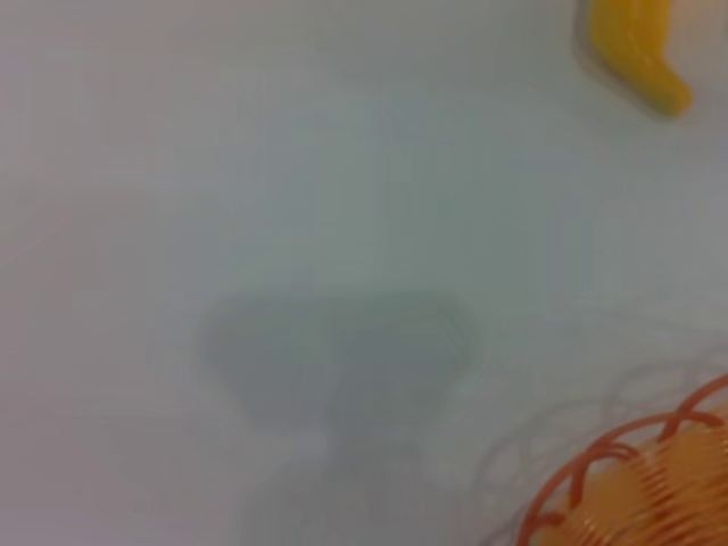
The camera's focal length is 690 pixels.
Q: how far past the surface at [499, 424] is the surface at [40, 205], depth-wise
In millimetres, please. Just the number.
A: 78
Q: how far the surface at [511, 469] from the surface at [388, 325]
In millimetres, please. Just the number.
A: 76
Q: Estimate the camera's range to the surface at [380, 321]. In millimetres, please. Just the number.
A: 295
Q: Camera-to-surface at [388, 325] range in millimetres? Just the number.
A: 293
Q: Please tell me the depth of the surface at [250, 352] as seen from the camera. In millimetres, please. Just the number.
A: 293
